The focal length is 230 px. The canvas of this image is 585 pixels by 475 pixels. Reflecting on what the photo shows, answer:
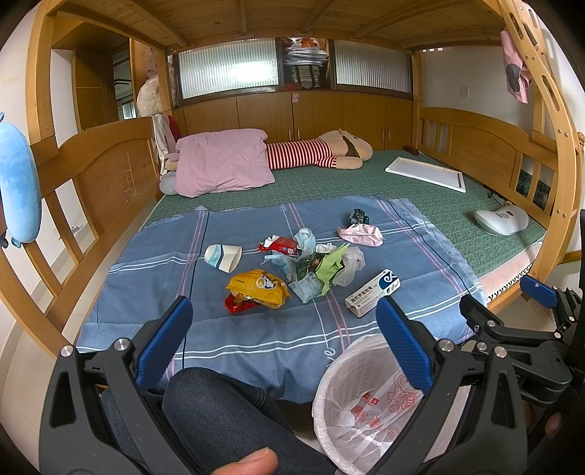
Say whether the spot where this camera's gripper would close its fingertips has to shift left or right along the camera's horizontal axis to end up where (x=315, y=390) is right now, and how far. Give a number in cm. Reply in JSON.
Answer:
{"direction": "right", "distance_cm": 5.7}

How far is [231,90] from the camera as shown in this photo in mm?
1360

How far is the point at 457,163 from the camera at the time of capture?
3.890 feet

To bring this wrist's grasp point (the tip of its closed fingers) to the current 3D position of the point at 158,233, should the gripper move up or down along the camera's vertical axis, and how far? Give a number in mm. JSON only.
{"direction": "up", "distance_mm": 41}

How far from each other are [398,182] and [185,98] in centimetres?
154.8

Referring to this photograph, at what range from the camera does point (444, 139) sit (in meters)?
1.267

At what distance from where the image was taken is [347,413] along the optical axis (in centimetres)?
36.7

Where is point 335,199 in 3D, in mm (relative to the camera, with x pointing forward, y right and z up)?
(886, 207, 144)

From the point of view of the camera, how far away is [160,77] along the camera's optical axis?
1087 mm

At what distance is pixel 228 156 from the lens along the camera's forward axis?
109.1cm

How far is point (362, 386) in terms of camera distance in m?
0.377

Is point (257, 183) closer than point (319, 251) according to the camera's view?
No

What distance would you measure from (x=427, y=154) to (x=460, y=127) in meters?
0.468

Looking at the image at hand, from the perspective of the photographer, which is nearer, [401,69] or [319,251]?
[319,251]

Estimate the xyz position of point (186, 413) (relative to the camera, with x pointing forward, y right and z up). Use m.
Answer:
(0.187, -0.116, -0.214)

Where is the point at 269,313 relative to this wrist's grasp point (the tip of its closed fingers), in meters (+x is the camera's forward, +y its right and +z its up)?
(0.322, -0.030, -0.129)

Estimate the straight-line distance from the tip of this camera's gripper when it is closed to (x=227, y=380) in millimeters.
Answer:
231

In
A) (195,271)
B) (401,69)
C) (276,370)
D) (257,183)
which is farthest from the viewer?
(401,69)

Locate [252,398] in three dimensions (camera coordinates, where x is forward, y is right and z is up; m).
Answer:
(0.263, -0.046, -0.239)

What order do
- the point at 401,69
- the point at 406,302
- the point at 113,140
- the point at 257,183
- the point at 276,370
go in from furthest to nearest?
the point at 401,69, the point at 257,183, the point at 113,140, the point at 406,302, the point at 276,370

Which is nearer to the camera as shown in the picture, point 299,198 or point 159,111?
point 299,198

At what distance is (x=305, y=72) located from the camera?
1.430 meters

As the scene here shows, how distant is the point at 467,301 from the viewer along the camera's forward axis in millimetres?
128

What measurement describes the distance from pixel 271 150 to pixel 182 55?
3.519ft

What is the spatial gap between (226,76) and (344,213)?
135.2 centimetres

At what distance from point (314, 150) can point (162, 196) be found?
3.044 ft

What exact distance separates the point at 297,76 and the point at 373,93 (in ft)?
2.030
